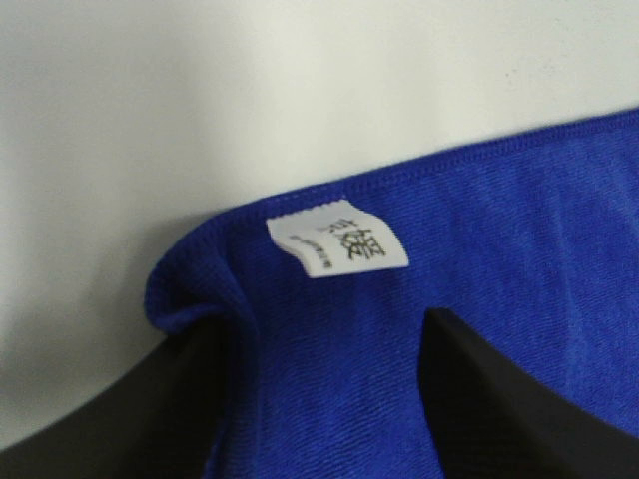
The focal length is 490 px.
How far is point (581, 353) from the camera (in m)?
0.18
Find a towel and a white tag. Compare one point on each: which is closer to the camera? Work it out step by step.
Towel: at (479, 239), depth ≈ 16.1 cm
White tag: at (336, 245), depth ≈ 11.0 cm
Comparison: 11.0 < 16.1
Closer: white tag
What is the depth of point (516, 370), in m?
0.09
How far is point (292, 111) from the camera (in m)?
0.14
